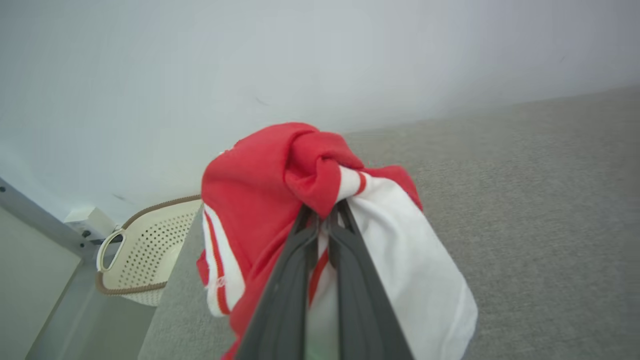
Between pixel column 534, row 346 and pixel column 532, row 233, the more distant from the lens is pixel column 532, row 233.
The segment joining pixel column 568, row 288 and pixel column 538, row 162 has a length of 0.125 meters.
Comparing how far pixel column 568, row 288 and pixel column 538, row 162 are from the camera, the farther is pixel column 538, row 162.
Measured from the camera, pixel column 202, row 50 is 0.356 meters away.
